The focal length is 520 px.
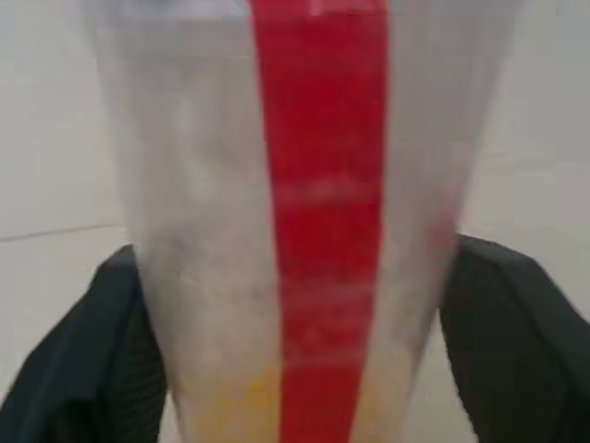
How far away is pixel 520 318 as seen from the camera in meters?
0.069

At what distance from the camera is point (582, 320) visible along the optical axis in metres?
0.069

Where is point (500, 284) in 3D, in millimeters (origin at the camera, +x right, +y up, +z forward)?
(29, -9, 74)

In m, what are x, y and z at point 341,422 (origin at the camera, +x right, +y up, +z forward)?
(0.006, -0.026, 0.067)

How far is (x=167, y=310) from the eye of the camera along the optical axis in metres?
0.063

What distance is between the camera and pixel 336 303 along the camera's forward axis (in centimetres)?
6.1

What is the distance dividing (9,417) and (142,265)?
2.3cm

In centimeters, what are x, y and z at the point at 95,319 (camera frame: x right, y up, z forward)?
(-2.6, -1.3, 6.5)

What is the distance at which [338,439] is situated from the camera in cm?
7.0

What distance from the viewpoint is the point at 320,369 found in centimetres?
6.3

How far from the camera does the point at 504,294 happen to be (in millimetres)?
72

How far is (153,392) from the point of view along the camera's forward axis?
2.80 inches

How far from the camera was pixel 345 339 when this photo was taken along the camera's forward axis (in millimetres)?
62
